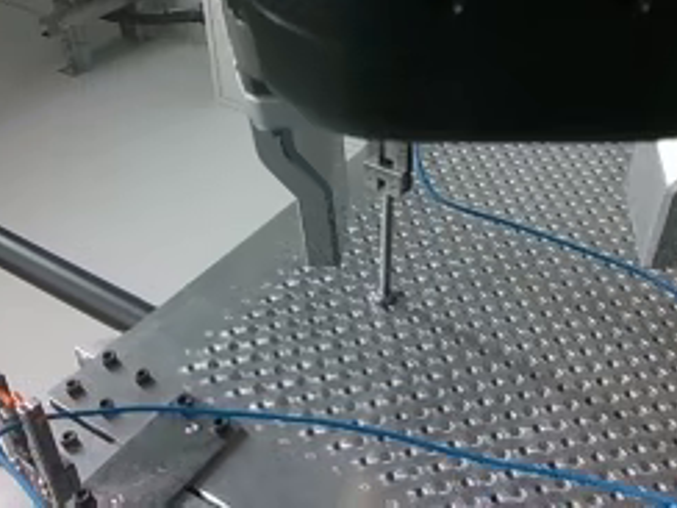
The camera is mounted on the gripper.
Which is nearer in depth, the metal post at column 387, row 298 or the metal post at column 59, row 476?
The metal post at column 59, row 476, by the look of it.
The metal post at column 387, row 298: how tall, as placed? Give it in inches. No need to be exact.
I'd say 3 in.
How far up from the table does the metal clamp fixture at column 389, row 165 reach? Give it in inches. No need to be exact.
It's 5 in tall.
